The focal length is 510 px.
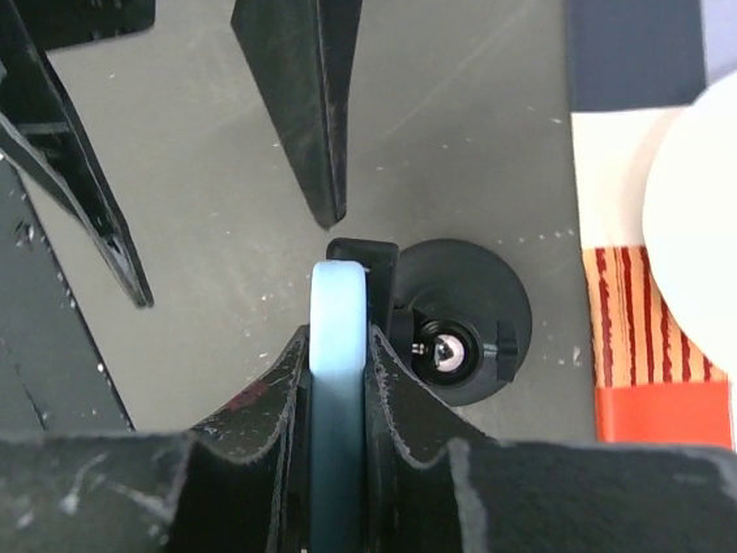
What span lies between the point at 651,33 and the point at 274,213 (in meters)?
0.287

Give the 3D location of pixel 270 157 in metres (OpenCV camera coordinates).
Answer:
(-0.072, -0.087, 0.370)

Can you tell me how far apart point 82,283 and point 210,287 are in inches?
4.05

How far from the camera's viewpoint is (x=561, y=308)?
1.151 ft

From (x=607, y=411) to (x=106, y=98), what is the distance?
1.395 feet

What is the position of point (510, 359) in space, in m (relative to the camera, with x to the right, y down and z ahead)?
(0.052, 0.030, 0.187)

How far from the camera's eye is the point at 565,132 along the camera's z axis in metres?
0.352

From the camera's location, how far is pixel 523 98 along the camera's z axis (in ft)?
1.163

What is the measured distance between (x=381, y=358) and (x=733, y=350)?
0.284 meters

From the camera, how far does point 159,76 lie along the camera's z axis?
37.9 centimetres

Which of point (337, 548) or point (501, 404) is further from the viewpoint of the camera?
point (501, 404)

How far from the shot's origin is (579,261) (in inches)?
13.77

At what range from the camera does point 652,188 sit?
308 millimetres

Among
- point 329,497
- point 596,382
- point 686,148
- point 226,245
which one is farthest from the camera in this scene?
point 226,245

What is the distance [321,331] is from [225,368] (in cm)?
28.8

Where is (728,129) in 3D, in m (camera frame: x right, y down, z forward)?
(0.219, -0.089, 0.313)

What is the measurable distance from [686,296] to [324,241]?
0.762ft

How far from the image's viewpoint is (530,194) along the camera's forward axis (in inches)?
13.92

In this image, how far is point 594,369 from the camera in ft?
1.141

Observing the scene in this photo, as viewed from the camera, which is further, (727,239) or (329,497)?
(727,239)

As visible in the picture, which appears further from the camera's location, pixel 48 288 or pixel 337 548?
pixel 48 288

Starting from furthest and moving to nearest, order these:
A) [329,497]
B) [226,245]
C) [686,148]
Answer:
1. [226,245]
2. [686,148]
3. [329,497]

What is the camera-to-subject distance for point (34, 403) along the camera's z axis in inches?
15.00
